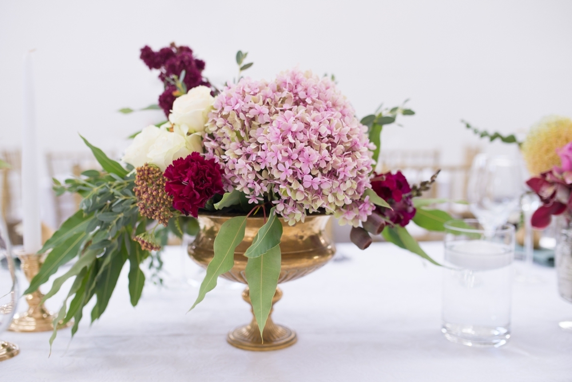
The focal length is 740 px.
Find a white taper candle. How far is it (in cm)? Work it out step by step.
Location: (30, 166)
Edge pixels: (28, 52), (32, 252)
Size in the image = sqrt((32 - 28)**2 + (252 - 52)**2) = 200 px
Actual size ~ 25.0 cm
Distance = focal length * actual size / size in the image = 740 * 25.0 / 200 = 92.5 cm
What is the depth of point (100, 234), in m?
0.84
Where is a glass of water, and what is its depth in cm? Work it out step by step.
Location: (477, 283)
Edge pixels: (477, 220), (477, 345)
Size in the image = 345 - 220 = 125 px
Actual size ~ 14.8 cm
Distance = focal length * actual size / size in the image = 740 * 14.8 / 125 = 87.6 cm
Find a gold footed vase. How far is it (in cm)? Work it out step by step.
Location: (294, 266)
Edge pixels: (239, 347), (284, 223)
Size in the image = sqrt((284 - 239)**2 + (347 - 223)**2) = 132 px
Actual size ~ 15.3 cm
Distance = focal length * actual size / size in the image = 740 * 15.3 / 132 = 85.8 cm
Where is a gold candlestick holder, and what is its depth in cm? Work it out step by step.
Location: (34, 302)
Edge pixels: (30, 255), (35, 330)
Size in the image = sqrt((35 - 30)**2 + (330 - 255)**2) = 75 px
Actual size ~ 9.6 cm
Distance = focal length * actual size / size in the image = 740 * 9.6 / 75 = 94.7 cm
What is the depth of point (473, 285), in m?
0.87
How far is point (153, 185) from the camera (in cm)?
78.1
